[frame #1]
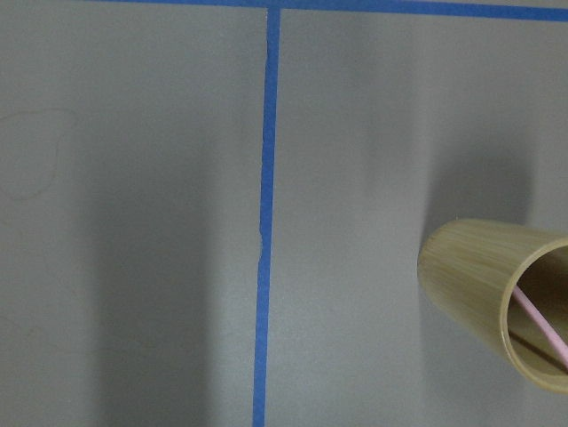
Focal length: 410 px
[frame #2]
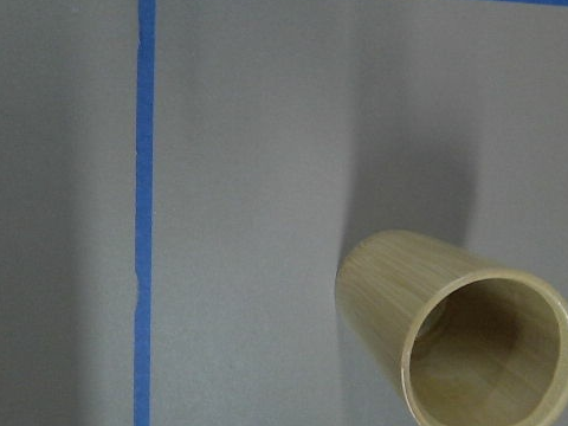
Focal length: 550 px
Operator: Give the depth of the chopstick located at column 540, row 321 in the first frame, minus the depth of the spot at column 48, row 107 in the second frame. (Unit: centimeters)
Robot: -7.9 cm
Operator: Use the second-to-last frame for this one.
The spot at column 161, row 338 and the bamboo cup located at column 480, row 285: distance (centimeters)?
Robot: ~24.3 cm
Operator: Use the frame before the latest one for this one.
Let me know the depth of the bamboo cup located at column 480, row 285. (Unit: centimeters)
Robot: ~23.3 cm
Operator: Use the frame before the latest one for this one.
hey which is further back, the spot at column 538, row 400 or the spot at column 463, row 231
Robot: The spot at column 538, row 400
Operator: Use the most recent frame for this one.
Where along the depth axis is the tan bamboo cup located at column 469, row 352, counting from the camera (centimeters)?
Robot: ~31.9 cm
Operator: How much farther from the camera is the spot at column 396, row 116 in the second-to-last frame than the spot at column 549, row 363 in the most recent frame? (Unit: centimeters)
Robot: 6.8 cm
